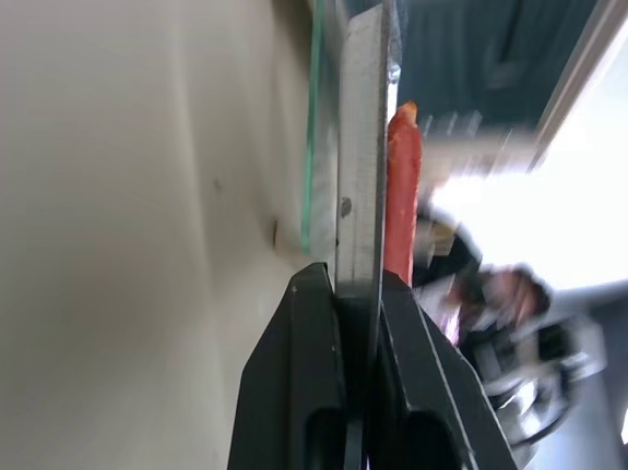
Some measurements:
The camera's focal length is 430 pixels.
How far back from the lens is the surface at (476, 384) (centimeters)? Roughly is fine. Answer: 6 cm
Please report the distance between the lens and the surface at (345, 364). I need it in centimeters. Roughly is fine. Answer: 7 cm
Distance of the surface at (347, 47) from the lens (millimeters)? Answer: 79 mm
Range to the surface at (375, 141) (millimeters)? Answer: 70 mm
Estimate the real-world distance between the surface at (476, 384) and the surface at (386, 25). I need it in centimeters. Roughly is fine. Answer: 6 cm
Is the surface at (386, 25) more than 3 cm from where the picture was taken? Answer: yes
